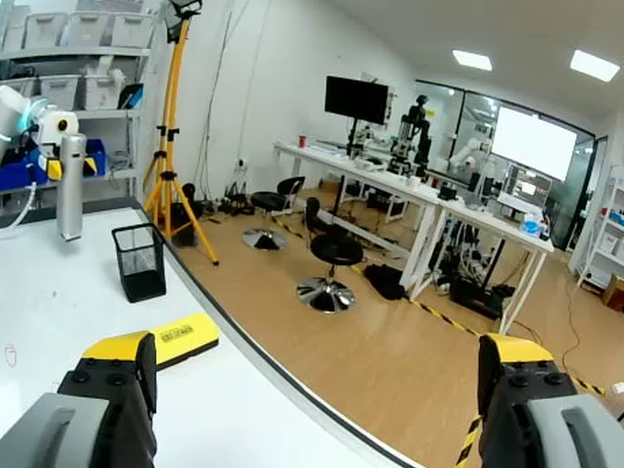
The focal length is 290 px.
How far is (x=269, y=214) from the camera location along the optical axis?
2933 millimetres

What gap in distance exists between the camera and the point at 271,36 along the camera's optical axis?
2505 millimetres

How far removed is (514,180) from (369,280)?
130.9 centimetres

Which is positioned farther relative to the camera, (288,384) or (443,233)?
(443,233)

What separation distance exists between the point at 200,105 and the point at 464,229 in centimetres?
279.8

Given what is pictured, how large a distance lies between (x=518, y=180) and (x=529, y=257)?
571mm

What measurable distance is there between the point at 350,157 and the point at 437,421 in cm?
211.1

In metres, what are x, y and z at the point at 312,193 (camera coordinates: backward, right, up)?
(-3.846, -0.001, 0.540)

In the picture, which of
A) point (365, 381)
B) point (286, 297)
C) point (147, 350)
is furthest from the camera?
point (286, 297)

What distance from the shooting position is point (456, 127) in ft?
16.01

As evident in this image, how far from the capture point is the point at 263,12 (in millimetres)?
2292

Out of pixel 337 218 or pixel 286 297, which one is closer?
pixel 286 297

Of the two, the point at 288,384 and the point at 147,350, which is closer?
the point at 147,350

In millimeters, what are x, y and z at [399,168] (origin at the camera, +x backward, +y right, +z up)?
(-2608, 834, 625)

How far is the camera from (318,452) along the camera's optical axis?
0.797ft

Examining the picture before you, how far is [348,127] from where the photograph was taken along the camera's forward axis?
4056 millimetres

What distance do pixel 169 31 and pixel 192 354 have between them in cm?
209.6

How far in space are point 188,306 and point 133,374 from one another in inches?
15.25

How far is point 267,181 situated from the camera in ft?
10.93

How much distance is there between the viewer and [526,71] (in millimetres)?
2870

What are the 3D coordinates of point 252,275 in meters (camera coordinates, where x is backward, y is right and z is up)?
(-1.893, -0.402, -0.281)

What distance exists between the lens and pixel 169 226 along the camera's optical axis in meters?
1.85

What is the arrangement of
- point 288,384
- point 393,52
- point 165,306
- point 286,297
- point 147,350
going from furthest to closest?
1. point 393,52
2. point 286,297
3. point 165,306
4. point 288,384
5. point 147,350
